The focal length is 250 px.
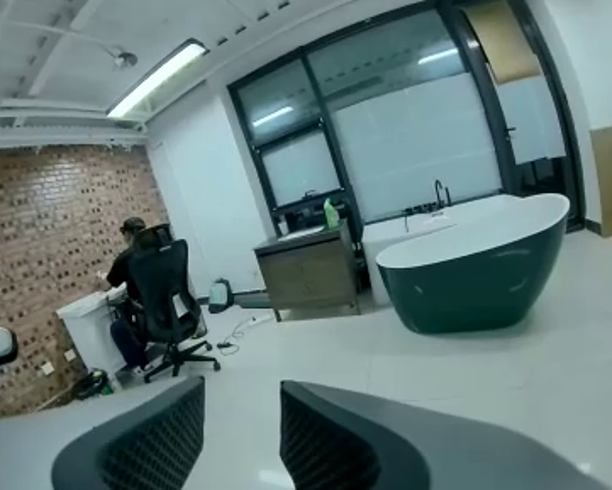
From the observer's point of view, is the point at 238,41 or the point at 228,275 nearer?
the point at 238,41

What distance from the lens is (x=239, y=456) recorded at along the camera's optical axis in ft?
3.180

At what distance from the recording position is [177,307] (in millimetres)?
1567

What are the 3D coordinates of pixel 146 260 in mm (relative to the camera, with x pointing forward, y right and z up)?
(1378, -979, -90)

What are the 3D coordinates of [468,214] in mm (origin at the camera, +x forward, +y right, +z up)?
(2425, 1607, 302)

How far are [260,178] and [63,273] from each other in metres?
2.331

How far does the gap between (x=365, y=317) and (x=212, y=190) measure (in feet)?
7.009

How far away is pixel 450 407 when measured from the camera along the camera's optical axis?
1.039 metres

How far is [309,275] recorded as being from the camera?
2.127m

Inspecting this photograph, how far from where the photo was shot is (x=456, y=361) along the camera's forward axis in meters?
1.311

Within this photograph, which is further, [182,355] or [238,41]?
[238,41]

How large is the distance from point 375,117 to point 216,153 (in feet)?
5.771

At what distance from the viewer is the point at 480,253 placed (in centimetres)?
127.9

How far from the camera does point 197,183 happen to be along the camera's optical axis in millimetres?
2862

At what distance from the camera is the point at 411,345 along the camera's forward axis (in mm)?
1573

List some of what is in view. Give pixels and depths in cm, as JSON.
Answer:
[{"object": "bottle", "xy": [328, 214], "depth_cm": 204.6}]

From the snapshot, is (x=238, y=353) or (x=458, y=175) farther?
(x=458, y=175)

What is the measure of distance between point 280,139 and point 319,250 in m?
1.478
